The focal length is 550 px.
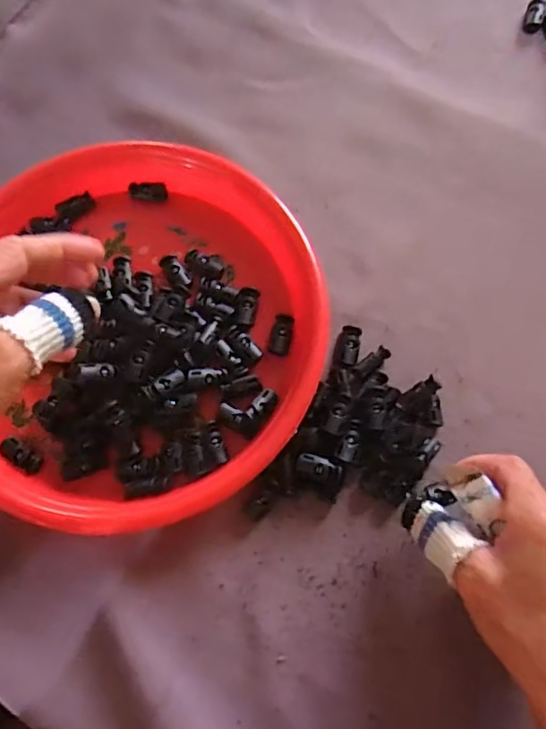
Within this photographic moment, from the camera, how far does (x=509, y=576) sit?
0.257 m

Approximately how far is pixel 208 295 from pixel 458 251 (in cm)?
17.8

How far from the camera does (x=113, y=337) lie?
1.143 ft

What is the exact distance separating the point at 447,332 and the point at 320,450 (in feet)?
0.397

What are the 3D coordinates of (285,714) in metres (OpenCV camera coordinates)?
(0.007, 0.195, 0.309)

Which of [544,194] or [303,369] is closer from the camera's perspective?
[303,369]

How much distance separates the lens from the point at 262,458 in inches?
12.77

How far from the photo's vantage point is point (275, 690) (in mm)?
312

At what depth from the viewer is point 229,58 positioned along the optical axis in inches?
17.33

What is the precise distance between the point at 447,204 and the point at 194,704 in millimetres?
360

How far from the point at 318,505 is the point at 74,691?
0.172m

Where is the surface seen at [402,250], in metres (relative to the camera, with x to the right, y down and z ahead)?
(0.091, -0.081, 0.391)

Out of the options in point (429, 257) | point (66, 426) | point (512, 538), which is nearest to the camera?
point (512, 538)

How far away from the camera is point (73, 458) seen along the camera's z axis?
1.118ft

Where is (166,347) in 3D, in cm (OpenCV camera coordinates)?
(-6.6, -1.0, 34.4)

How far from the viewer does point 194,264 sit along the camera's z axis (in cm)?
37.7

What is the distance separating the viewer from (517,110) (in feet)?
1.371

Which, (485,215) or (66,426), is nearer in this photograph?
(66,426)

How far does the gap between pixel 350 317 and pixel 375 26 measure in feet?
0.831

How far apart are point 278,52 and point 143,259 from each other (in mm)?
207

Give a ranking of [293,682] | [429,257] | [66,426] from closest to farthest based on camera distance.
[293,682] → [66,426] → [429,257]

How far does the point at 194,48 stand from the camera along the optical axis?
440 mm

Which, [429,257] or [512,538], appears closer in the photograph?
[512,538]
